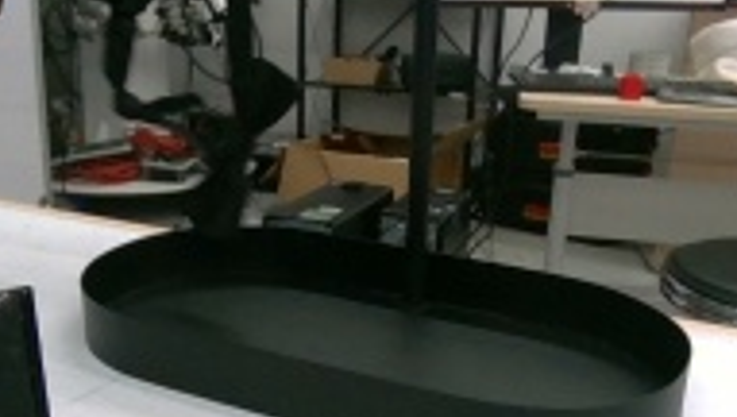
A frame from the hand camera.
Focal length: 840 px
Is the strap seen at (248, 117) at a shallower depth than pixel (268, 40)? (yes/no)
Yes.
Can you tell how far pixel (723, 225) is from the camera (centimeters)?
186.7 cm.
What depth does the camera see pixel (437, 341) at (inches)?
16.7 in.
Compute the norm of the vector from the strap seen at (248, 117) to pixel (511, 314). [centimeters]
17.7 cm.
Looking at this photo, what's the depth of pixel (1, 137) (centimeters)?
233.5 cm.
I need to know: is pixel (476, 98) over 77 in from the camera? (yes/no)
Yes.
